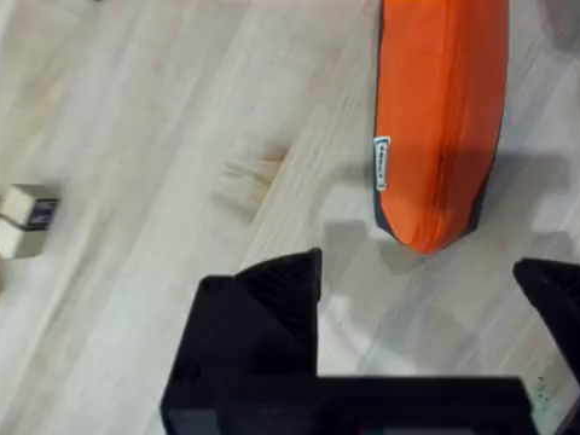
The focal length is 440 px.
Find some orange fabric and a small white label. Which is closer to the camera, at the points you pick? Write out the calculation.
Orange fabric: at (444, 35), depth ≈ 24.5 cm
Small white label: at (382, 140), depth ≈ 29.2 cm
Comparison: 24.5 < 29.2
Closer to the camera: orange fabric
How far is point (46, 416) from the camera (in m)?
0.45
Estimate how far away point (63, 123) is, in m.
0.41
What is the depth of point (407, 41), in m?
0.27
